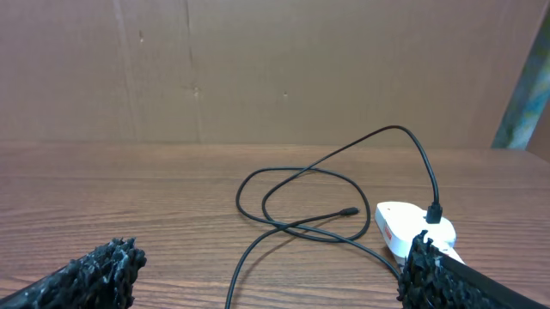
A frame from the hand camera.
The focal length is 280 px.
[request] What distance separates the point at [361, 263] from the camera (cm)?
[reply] 32.7
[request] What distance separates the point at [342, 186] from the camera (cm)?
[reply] 47.8
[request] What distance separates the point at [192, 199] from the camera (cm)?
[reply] 44.1
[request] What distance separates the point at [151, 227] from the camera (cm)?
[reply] 37.9
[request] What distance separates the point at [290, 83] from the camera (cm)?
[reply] 58.5
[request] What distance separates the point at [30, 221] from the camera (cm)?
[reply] 39.1
